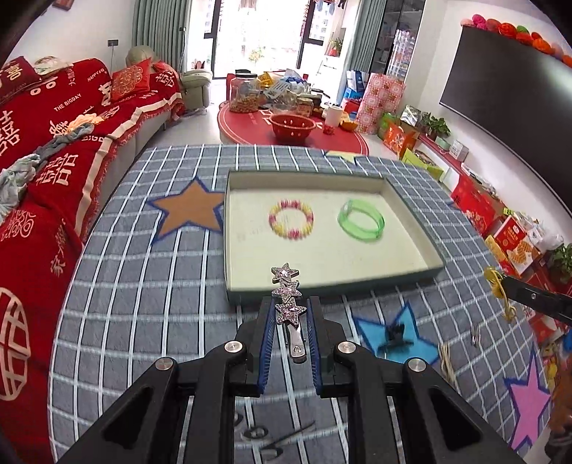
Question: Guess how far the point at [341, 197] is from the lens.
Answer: 38.0 centimetres.

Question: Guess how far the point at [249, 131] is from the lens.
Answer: 85.5 centimetres.

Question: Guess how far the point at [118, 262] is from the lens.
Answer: 23.5 centimetres.

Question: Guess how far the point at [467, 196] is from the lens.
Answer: 127.6 centimetres.

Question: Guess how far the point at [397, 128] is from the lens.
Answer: 201.1 centimetres.

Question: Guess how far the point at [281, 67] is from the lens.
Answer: 364.2 centimetres.

